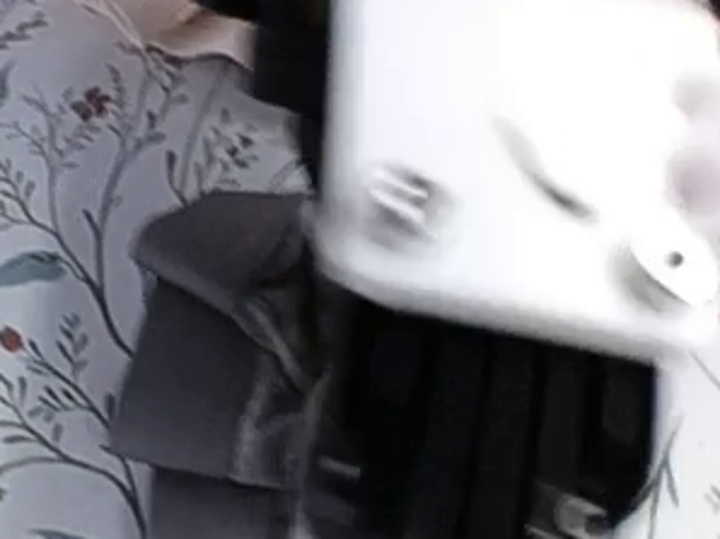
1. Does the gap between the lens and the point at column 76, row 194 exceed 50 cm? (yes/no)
no
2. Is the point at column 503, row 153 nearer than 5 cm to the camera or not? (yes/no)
no
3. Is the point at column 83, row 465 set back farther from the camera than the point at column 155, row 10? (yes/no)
no
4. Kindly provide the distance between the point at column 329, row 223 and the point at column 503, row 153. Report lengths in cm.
1.8 cm
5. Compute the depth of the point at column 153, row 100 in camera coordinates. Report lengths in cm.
26.8 cm
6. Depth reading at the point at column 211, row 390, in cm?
17.9 cm
